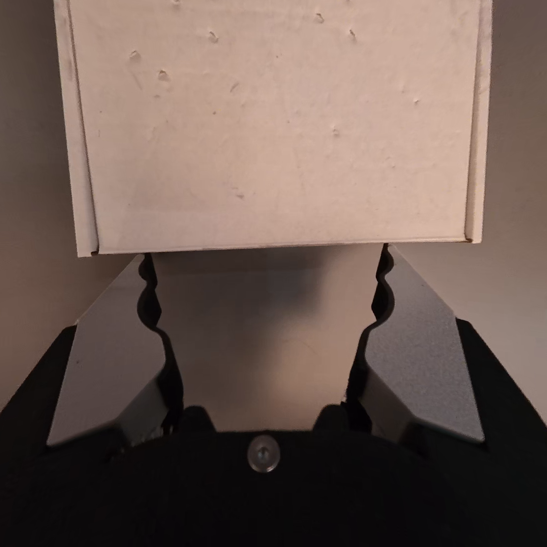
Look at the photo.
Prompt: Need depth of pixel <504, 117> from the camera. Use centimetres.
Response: ~16.3 centimetres

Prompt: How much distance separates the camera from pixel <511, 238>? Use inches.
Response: ~6.9 inches

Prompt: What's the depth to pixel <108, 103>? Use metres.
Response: ~0.089 metres

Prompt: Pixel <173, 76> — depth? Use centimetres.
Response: ~9.0 centimetres

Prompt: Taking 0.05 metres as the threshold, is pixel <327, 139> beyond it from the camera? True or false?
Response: true

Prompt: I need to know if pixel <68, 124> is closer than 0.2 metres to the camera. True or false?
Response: true

